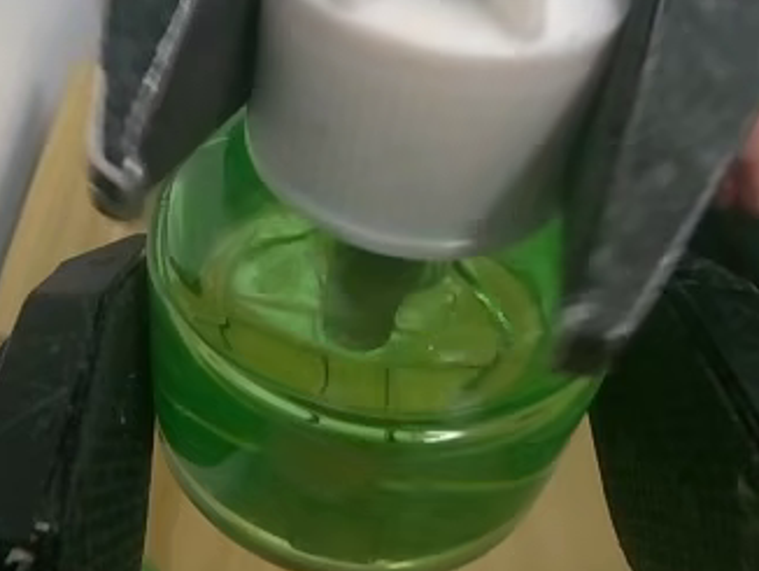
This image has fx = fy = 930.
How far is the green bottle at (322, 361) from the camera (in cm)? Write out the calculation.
Physical size: about 3.6 cm
Edge pixels: (151, 303), (565, 444)
Size in the image = sqrt((565 - 151)^2 + (444 - 303)^2) = 437 px
Distance from the camera = focal length * physical size / size in the image = 930 * 3.6 / 437 = 7.7 cm
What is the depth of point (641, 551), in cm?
7.7
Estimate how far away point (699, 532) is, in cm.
6.8
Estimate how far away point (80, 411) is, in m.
0.065
